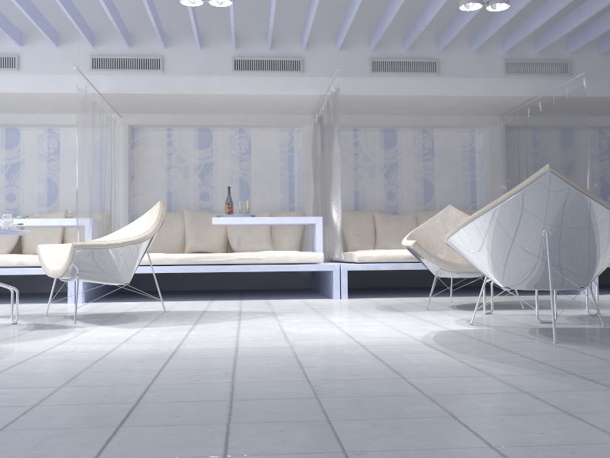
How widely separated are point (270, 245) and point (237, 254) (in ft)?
5.78

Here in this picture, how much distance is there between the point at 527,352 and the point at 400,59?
486 centimetres

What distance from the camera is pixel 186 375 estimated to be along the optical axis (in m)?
2.16

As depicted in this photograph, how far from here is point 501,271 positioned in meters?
3.18

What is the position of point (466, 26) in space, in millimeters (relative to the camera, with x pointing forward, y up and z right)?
(7015, 2100, 1676)

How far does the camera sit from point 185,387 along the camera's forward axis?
197cm

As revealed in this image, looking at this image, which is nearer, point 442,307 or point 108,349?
point 108,349

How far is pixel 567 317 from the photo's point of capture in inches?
156

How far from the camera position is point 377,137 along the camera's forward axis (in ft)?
26.6

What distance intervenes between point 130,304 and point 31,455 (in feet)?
13.7

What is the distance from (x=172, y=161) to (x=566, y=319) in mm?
5221

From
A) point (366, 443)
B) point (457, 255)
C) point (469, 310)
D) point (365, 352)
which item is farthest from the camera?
point (457, 255)

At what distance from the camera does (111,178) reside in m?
7.09

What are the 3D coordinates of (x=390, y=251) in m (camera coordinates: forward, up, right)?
(6.04, -0.20, 0.76)

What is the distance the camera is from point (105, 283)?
4221 mm

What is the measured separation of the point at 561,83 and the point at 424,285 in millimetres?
2649

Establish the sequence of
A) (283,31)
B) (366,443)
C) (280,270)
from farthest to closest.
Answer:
1. (283,31)
2. (280,270)
3. (366,443)

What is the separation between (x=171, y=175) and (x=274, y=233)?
141 cm

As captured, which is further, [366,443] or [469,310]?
[469,310]

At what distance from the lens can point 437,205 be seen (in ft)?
26.7

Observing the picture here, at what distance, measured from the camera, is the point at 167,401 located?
5.87ft

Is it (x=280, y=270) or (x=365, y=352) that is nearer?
(x=365, y=352)

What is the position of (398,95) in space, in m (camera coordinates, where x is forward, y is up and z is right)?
(6.92, 1.37, 0.96)
